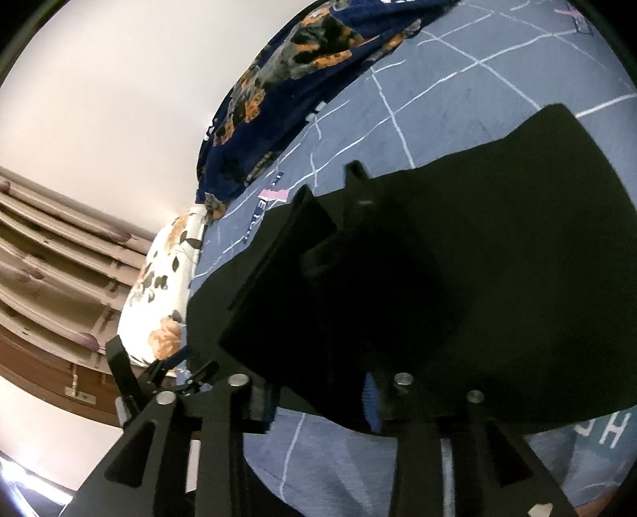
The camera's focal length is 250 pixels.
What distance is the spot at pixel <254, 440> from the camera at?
It's about 19.2 cm away.
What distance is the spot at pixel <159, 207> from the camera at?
It's about 86.2 cm away.
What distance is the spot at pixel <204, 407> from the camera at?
It's about 6.8 cm away.
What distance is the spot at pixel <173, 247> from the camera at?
It's about 73.9 cm away.
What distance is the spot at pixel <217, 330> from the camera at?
It's about 32.8 cm away.
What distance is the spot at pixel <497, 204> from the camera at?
It's about 10.8 cm away.
